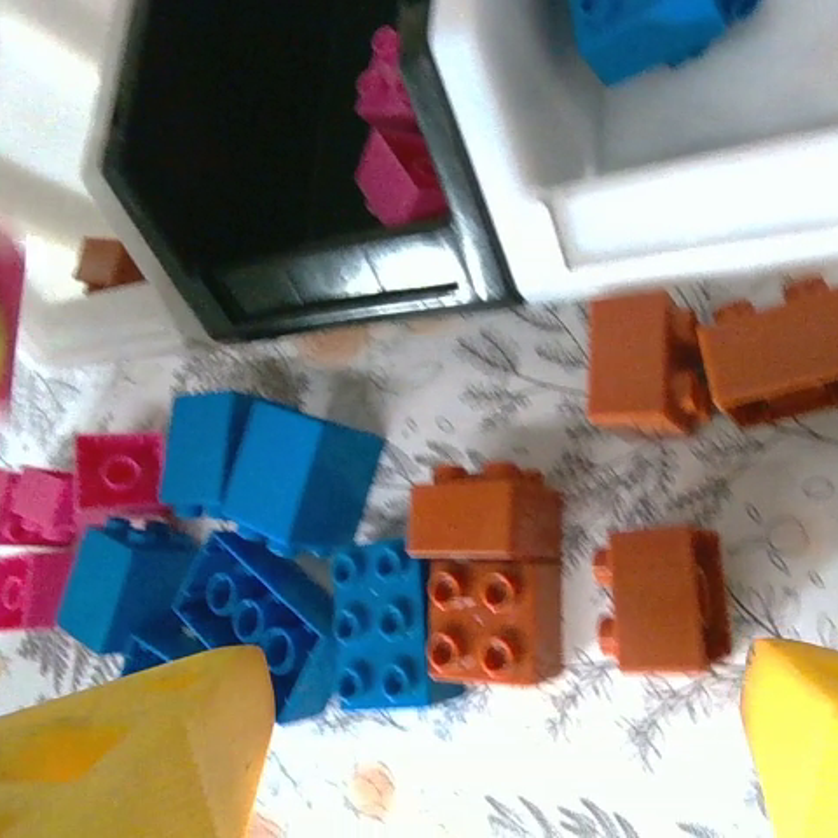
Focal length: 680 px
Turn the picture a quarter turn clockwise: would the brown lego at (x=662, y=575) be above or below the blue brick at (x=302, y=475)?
below
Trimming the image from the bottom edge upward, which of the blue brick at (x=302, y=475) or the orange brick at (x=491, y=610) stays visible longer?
the blue brick
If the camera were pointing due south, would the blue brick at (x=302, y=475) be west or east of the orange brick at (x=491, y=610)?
east
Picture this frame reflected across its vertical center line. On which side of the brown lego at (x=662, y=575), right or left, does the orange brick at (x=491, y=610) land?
right
